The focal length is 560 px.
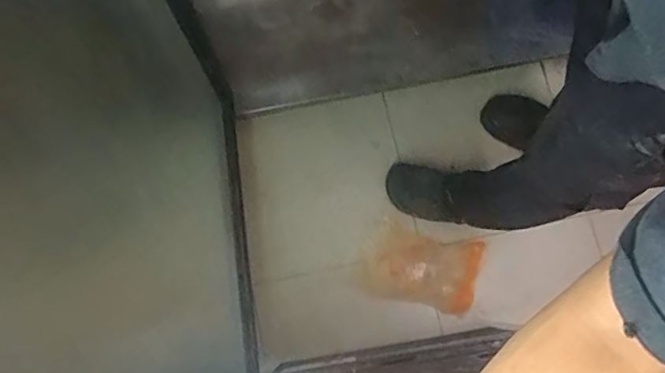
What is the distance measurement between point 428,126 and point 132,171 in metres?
0.63

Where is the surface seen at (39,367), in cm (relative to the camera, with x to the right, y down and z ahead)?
(-51.6, 32.0, 98.4)

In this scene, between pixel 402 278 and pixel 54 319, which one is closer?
pixel 54 319

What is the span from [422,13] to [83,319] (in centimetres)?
94.6

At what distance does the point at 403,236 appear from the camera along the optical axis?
1.24m

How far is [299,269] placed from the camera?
1194mm

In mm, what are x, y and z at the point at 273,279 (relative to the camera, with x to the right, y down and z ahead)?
(-124, 197, 1179)

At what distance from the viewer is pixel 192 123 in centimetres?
111.4

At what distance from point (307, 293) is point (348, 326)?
111mm

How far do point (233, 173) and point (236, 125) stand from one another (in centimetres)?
10.3

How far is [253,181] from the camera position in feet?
3.88

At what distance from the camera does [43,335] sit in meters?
1.00

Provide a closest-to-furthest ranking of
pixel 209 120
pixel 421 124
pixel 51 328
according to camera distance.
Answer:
pixel 51 328 < pixel 209 120 < pixel 421 124

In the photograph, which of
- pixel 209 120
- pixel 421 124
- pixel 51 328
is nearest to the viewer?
pixel 51 328

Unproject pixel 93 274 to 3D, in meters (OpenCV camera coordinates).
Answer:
(-0.454, 0.167, 1.058)

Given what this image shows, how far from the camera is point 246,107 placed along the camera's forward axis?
1.16 m

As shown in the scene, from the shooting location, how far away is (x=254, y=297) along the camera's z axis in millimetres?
1160

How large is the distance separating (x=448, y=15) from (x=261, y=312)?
2.559 ft

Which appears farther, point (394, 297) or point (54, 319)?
point (394, 297)

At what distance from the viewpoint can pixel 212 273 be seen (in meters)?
1.17

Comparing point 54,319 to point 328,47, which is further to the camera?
point 328,47

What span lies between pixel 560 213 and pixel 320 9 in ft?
2.16

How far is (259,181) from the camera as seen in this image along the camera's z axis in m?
1.19
